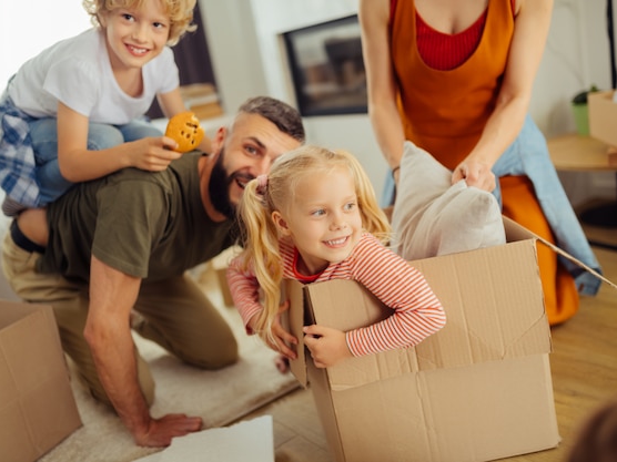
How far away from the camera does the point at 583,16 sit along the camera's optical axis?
2.62 meters

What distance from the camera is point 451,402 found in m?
1.25

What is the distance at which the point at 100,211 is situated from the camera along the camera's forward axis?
152 cm

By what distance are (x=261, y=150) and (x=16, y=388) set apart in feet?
2.50

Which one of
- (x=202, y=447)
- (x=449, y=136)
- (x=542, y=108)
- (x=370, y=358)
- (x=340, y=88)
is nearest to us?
(x=370, y=358)

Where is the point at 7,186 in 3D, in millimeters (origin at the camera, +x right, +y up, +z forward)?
(-731, 108, 1694)

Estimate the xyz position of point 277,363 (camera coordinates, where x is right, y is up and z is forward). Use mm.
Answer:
(-81, -355, 1868)

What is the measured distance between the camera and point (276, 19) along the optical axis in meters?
3.52

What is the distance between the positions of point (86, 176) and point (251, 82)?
243 cm

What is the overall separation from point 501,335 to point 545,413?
0.20 metres

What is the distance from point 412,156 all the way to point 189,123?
19.6 inches

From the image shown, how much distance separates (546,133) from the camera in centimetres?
273

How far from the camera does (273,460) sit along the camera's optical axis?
141 cm

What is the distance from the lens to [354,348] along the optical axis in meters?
1.17

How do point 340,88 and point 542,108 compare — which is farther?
point 340,88

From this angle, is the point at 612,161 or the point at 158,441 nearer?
the point at 158,441

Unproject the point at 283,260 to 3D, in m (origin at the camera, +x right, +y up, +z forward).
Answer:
(-0.05, -0.06, 1.37)

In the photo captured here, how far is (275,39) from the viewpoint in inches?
141

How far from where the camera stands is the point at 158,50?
1.59 m

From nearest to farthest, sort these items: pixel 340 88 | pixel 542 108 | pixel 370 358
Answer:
1. pixel 370 358
2. pixel 542 108
3. pixel 340 88

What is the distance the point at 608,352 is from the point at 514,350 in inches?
23.2

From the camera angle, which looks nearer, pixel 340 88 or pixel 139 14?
pixel 139 14

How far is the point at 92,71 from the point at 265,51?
2.19 m
